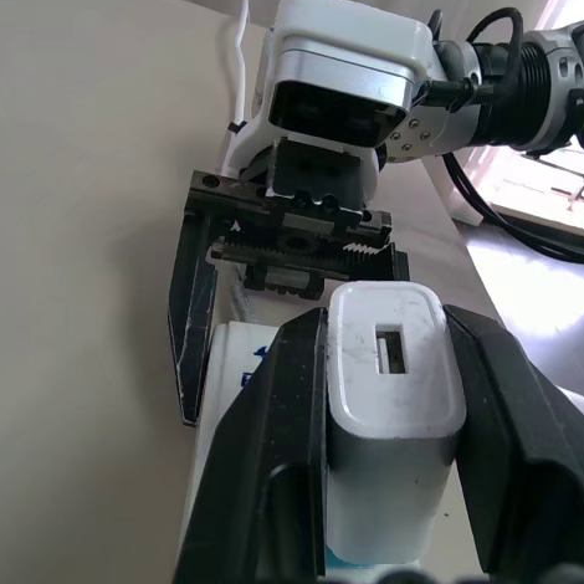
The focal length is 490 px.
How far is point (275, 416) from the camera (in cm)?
6.4
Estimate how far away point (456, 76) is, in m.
0.256
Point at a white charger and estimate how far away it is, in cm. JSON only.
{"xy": [396, 394], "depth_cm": 7.7}
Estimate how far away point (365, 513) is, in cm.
8.3
